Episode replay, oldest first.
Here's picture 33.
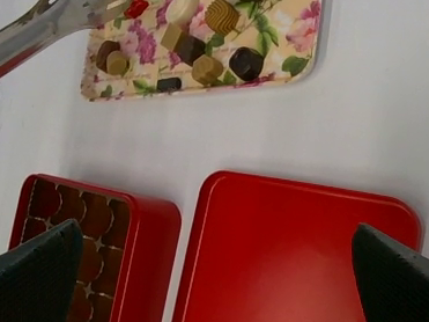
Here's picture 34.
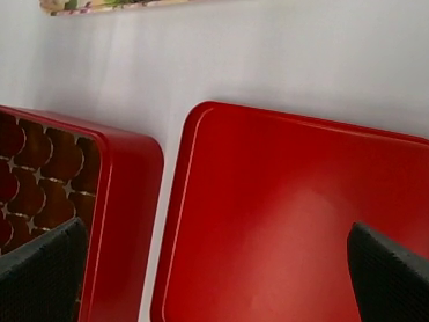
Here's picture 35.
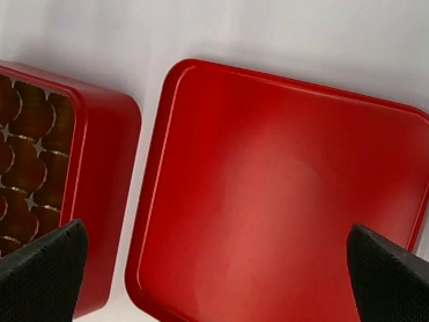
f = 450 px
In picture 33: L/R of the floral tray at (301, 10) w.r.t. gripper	right
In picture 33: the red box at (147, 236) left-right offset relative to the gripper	6.3 cm to the left
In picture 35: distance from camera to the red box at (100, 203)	32.9 cm
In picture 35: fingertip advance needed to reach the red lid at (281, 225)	7.7 cm
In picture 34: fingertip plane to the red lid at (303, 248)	6.8 cm
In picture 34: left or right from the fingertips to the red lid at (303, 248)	right
